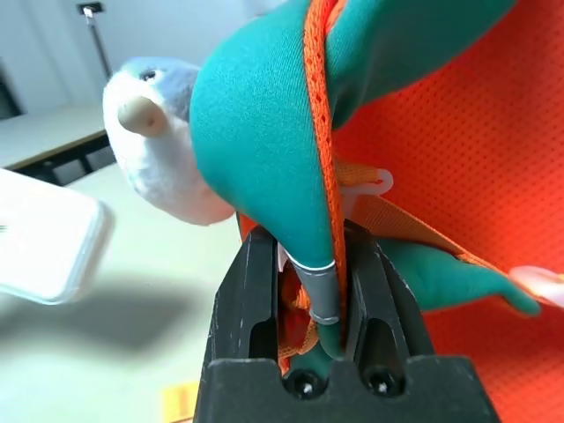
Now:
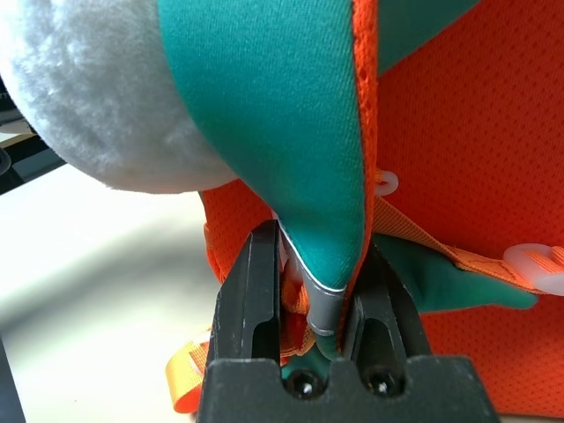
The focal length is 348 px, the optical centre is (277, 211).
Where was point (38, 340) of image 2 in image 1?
out of view
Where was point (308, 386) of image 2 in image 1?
on the gripper
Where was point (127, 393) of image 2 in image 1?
out of view
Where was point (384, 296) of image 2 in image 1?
on the gripper
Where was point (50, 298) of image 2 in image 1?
out of view
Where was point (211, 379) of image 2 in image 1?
on the gripper
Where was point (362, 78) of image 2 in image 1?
moved
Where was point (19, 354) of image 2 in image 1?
out of view
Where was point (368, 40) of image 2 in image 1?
moved
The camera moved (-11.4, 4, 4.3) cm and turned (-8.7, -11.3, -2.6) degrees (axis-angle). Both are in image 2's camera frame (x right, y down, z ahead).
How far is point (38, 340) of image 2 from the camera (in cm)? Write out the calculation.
In image 1: out of view, so can't triangulate
Estimated depth ≈ 32.0 cm
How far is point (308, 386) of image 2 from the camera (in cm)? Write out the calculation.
In image 1: it moves with the camera, so can't triangulate
Estimated depth ≈ 6.3 cm
